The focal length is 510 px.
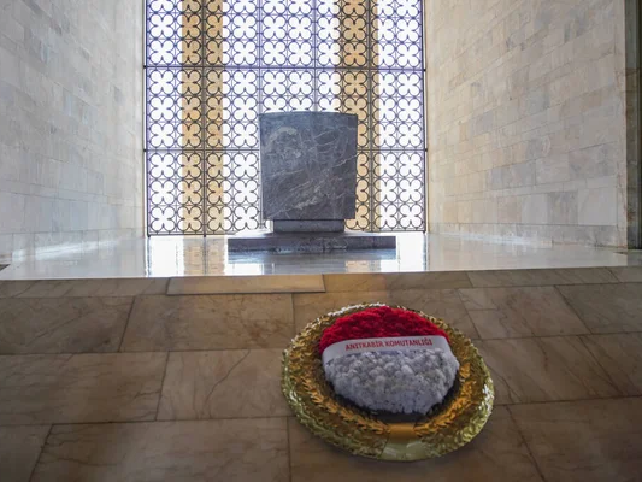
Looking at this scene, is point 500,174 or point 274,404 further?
point 500,174

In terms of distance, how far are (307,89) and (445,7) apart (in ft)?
9.84

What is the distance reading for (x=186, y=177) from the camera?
10036mm

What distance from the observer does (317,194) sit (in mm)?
6455

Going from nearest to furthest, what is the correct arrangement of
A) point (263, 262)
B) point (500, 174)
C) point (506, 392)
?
1. point (506, 392)
2. point (263, 262)
3. point (500, 174)

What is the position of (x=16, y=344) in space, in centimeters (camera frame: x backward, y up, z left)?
(-257, -53, 156)

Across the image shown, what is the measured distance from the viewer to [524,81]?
7200 mm

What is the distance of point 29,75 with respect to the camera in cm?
548

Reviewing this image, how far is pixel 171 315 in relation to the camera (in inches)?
110

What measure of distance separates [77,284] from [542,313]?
2741mm

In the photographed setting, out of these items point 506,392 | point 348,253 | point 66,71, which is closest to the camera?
point 506,392

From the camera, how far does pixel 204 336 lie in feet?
8.71

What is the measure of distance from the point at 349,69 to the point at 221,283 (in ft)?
26.7

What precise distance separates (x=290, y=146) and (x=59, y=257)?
2.94 meters

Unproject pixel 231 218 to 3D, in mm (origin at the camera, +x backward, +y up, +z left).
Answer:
(-10190, 448, 1793)

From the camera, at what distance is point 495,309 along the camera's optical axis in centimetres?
299

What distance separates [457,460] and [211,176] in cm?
878

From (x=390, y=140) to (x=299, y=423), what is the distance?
29.4 ft

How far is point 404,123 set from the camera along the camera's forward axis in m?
10.6

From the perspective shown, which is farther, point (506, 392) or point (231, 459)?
point (506, 392)

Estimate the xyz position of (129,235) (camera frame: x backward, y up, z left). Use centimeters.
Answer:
(-905, 10, 344)

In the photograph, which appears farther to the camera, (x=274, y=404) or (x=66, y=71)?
(x=66, y=71)

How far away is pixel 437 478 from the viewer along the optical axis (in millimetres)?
1959
